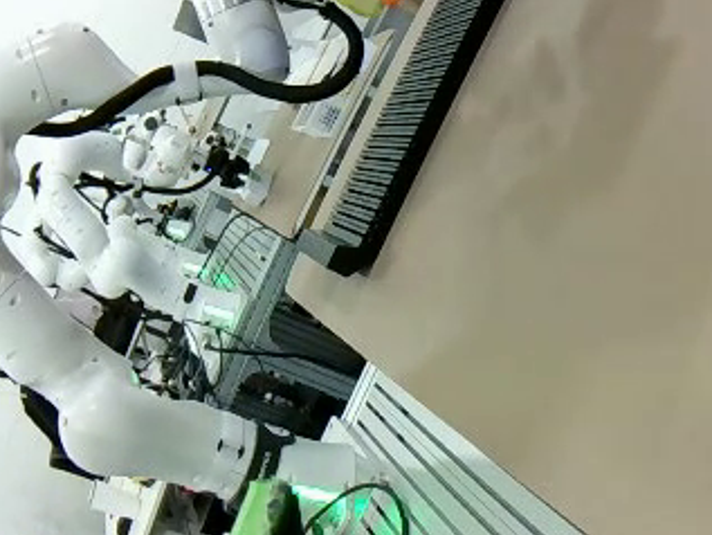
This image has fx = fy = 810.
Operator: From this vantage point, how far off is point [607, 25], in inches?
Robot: Roughly 25.7 inches.
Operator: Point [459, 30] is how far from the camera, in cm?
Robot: It's 92.7 centimetres away.
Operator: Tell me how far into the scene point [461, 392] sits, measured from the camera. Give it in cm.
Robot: It's roughly 61.8 centimetres from the lens.
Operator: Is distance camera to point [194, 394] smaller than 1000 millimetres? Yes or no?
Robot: no
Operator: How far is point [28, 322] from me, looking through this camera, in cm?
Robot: Roughly 91.2 centimetres.
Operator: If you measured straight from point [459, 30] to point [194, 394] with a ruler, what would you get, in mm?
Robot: Around 1536 millimetres, point to point.
